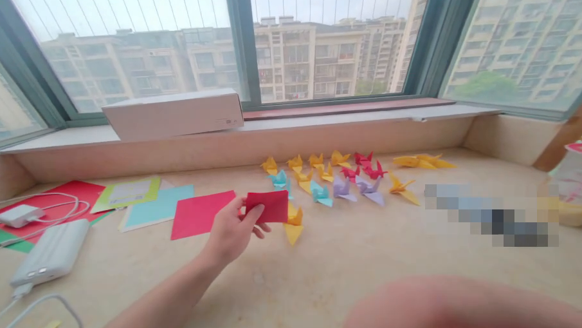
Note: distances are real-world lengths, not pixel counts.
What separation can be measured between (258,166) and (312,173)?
208mm

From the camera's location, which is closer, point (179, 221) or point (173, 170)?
point (179, 221)

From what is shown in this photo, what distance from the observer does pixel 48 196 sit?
49.8cm

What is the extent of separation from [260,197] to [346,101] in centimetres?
66.7

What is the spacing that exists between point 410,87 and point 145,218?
1.167 meters

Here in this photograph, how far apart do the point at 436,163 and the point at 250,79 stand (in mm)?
720

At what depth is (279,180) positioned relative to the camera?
0.548 metres

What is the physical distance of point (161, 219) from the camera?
0.428 meters

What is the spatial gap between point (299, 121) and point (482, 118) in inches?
23.87

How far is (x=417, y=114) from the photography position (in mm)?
700

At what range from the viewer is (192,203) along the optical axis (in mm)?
484

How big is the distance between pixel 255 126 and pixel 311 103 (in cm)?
28.0

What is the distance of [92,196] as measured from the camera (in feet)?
1.675

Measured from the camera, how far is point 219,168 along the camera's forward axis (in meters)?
0.688

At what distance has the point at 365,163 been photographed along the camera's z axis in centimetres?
67.2

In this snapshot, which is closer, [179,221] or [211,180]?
[179,221]

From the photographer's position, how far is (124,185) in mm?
548

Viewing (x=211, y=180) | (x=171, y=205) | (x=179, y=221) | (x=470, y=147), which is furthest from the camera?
(x=470, y=147)

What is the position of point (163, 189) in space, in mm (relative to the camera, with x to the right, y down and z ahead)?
(-360, 97, 539)

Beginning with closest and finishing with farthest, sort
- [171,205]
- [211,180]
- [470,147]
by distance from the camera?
1. [171,205]
2. [211,180]
3. [470,147]

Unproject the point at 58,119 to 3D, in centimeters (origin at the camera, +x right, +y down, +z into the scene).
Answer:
(-88.9, -22.1, 64.3)

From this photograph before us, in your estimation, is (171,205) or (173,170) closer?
(171,205)

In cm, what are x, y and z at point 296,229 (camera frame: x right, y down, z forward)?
(0.7, 15.9, 39.5)
